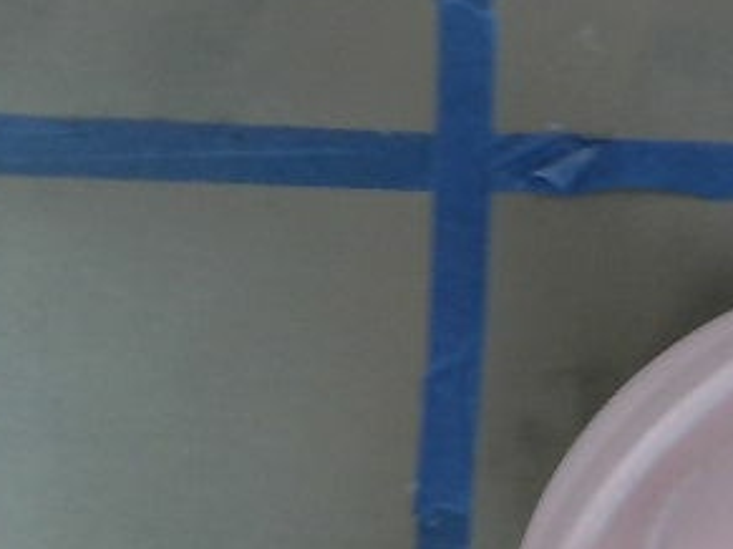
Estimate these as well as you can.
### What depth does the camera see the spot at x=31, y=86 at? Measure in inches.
Approximately 7.6 inches.

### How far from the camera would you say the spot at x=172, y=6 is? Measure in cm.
The depth is 19.2 centimetres.

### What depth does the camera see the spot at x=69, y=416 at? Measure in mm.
It's roughly 200 millimetres from the lens.

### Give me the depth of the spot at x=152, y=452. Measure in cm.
20.1 centimetres, roughly.

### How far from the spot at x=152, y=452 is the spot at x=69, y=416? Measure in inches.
Roughly 0.6 inches in a straight line.

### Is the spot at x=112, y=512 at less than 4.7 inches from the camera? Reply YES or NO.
NO

